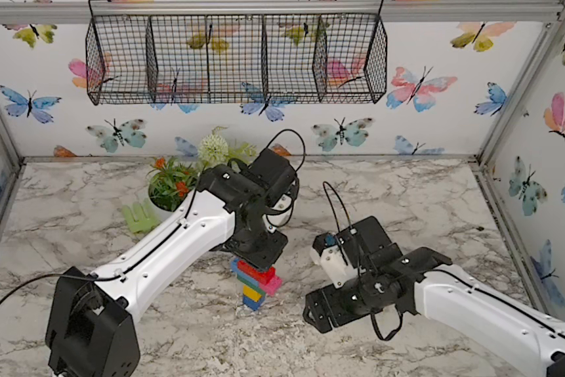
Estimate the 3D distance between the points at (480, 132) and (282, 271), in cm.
61.5
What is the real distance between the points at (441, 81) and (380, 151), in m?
0.23
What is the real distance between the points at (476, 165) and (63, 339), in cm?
111.1
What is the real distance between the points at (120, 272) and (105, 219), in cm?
62.2
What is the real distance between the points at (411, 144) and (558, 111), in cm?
32.5
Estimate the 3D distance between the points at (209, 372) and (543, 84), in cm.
92.4
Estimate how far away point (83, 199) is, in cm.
116.0
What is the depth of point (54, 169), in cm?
123.0
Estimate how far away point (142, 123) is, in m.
1.20
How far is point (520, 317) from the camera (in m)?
0.51
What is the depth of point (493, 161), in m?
1.25
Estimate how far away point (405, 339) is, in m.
0.94
